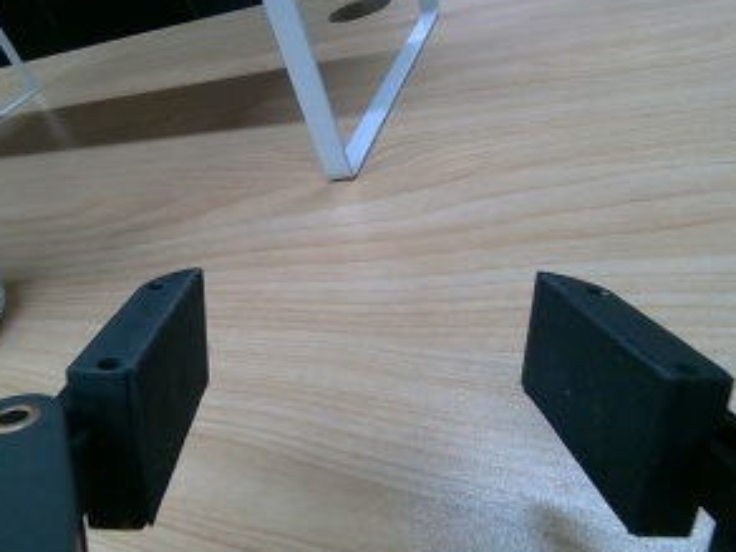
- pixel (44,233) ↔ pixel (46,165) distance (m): 0.096
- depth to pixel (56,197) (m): 0.289
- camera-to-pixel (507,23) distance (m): 0.311
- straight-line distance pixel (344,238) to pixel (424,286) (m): 0.041
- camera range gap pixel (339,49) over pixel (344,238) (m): 0.152
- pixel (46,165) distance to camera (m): 0.331
